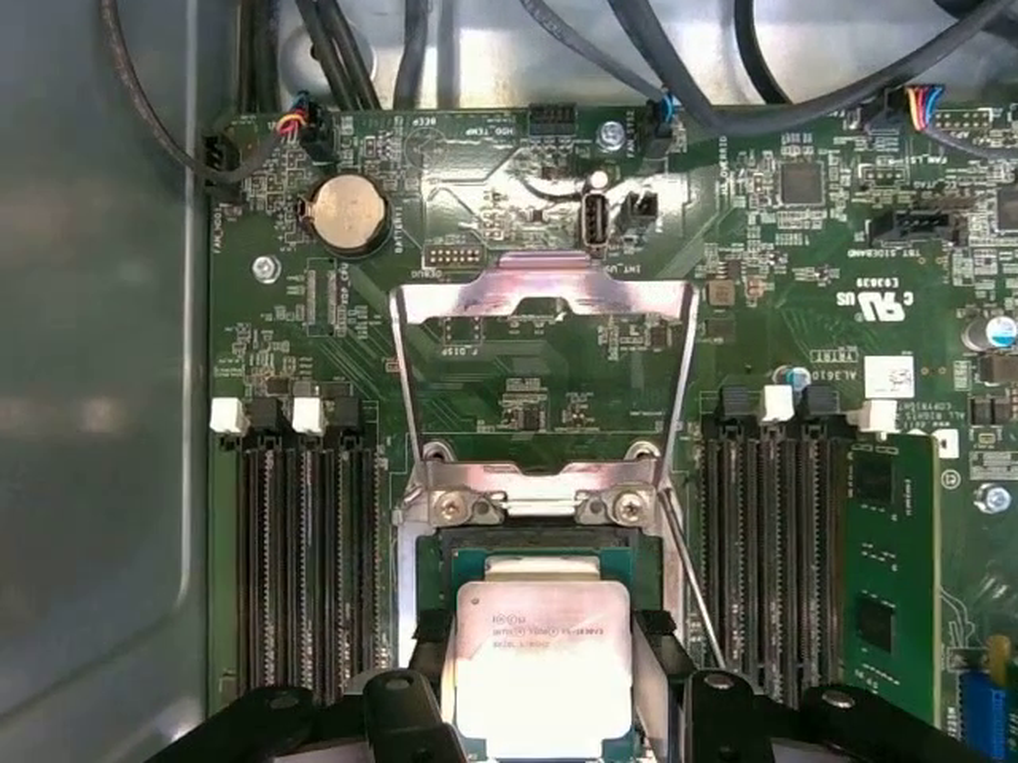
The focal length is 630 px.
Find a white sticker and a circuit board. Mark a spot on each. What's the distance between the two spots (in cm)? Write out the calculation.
White sticker: at (888, 374), depth ~ 16.8 cm
Circuit board: at (804, 253), depth ~ 17.0 cm
Difference in the image plane ~ 3.9 cm
Depth difference = 17.0 - 16.8 = 0.2 cm
Straight-line distance = sqrt(difference in the image plane**2 + depth difference**2) = sqrt(3.9**2 + 0.2**2) = 3.9 cm
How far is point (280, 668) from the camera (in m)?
0.17
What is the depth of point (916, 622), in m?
0.14
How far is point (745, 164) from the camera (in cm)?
17.1
